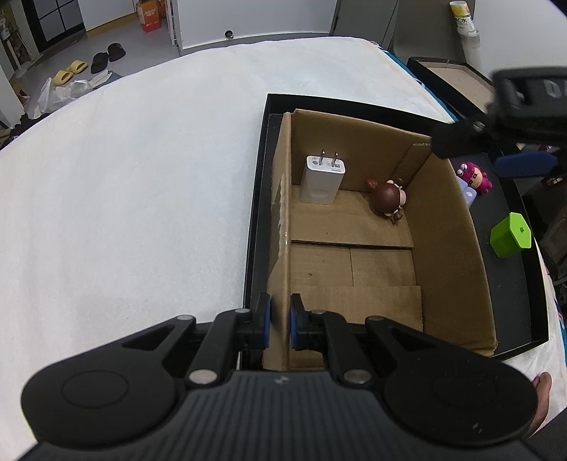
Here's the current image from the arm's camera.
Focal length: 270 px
The spot at pixel (408, 121) has a depth from the camera of 32.8 cm.
The range from the camera to the spot at pixel (183, 234) is 24.9 cm.
The depth gap between the spot at pixel (299, 211) and the farther spot at pixel (275, 68) is 12.8 cm.
Weighing the spot at pixel (287, 185) against the spot at pixel (363, 93) for camera distance, the nearer is the spot at pixel (287, 185).
In camera coordinates, the spot at pixel (352, 177) has a depth of 25.8 cm.
From the spot at pixel (299, 211) to the spot at pixel (275, 68) it is 29.1 cm.
The distance of the spot at pixel (287, 185) from the spot at pixel (408, 121) is about 28.8 cm.
